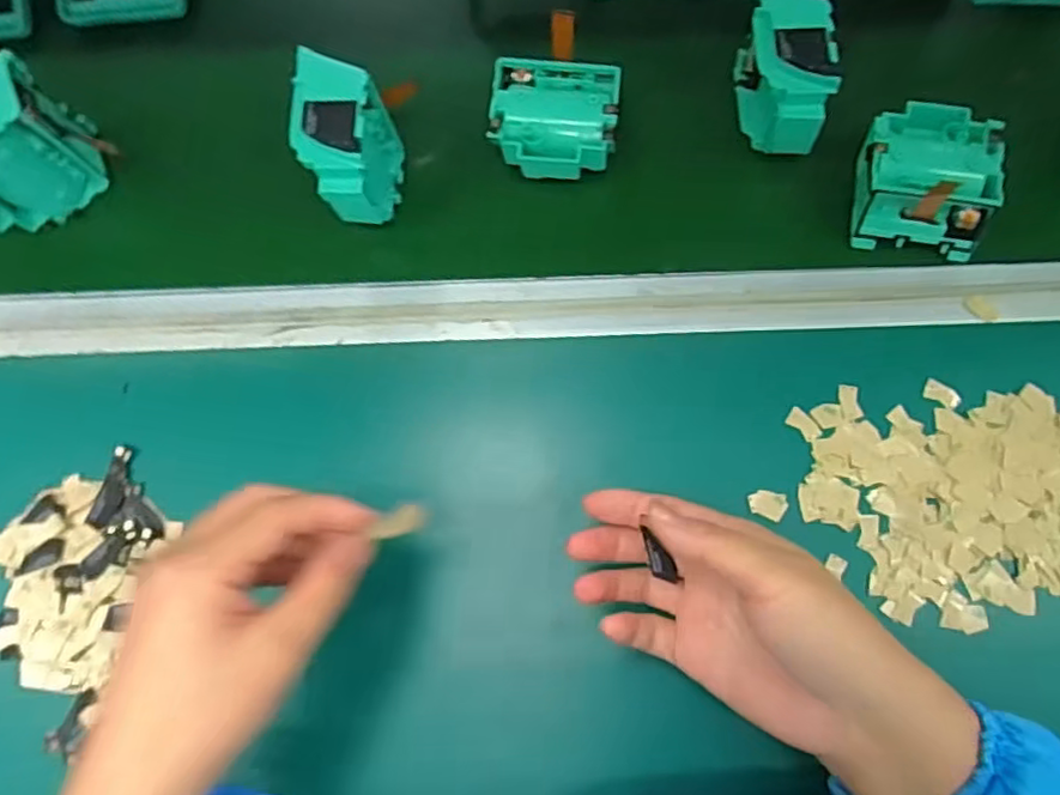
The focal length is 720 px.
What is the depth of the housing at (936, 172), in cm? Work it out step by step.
Edges: (948, 104), (949, 262)
True size ≈ 9.4 cm
Size in pixels = sqrt((949 - 948)^2 + (262 - 104)^2) = 158 px
Depth = focal length * true size / size in pixels = 720 * 9.4 / 158 = 42.8 cm
